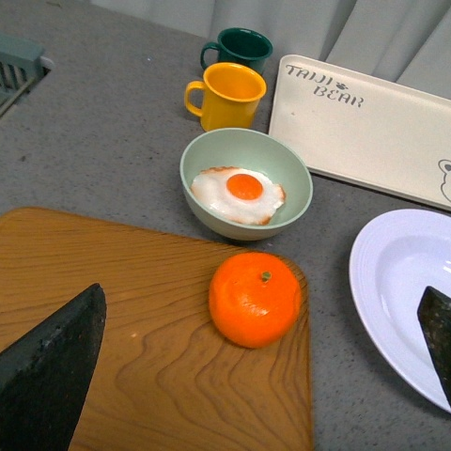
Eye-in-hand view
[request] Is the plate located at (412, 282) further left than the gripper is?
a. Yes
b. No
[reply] b. No
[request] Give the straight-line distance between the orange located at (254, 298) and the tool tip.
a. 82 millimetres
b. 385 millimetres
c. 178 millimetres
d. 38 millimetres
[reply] c. 178 millimetres
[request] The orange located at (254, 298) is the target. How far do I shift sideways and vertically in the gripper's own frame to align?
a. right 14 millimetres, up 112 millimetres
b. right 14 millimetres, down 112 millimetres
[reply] b. right 14 millimetres, down 112 millimetres
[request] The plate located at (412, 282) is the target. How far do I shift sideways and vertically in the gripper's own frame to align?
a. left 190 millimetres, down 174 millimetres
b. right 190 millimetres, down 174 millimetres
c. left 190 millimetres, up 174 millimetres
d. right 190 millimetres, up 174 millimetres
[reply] b. right 190 millimetres, down 174 millimetres
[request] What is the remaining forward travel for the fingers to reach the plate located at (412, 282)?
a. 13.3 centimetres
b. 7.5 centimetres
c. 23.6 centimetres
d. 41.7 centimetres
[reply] c. 23.6 centimetres
